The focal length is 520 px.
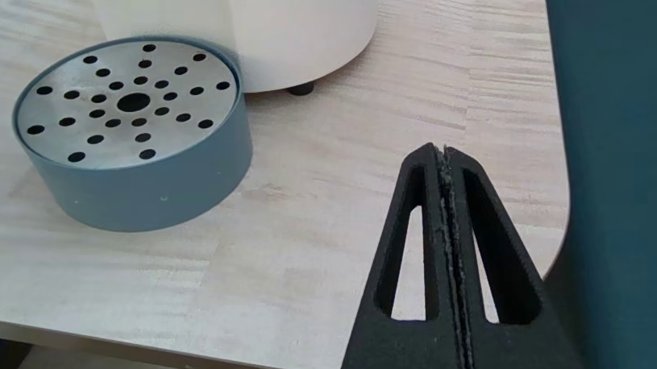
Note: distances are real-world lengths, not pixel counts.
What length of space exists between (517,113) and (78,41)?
1.130ft

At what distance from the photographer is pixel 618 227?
62.1cm

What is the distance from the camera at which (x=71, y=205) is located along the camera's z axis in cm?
29.6

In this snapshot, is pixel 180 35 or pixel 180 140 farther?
pixel 180 35

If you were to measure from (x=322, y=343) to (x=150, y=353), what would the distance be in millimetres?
80

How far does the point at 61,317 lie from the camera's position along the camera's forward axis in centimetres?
26.2

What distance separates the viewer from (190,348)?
245mm

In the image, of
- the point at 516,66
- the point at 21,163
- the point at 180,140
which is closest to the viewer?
the point at 180,140

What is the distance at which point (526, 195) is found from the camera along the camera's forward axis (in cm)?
30.1

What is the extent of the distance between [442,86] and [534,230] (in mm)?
141

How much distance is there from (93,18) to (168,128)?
227 mm

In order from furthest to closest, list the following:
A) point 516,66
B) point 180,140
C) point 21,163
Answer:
point 516,66
point 21,163
point 180,140

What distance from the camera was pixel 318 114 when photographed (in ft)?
1.180

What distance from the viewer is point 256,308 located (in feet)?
0.846

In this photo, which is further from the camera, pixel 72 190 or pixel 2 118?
pixel 2 118

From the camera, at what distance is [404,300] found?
261 millimetres

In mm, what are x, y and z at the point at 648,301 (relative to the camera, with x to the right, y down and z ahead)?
(366, 135, 549)

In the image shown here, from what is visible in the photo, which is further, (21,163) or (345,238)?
(21,163)

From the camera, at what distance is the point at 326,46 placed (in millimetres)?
353

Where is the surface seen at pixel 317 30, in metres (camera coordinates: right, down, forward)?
(-0.006, -0.100, 0.340)

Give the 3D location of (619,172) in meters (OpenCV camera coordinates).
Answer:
(0.411, -0.018, 0.685)

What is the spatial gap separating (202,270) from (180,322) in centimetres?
3.0

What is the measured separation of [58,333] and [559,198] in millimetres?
276
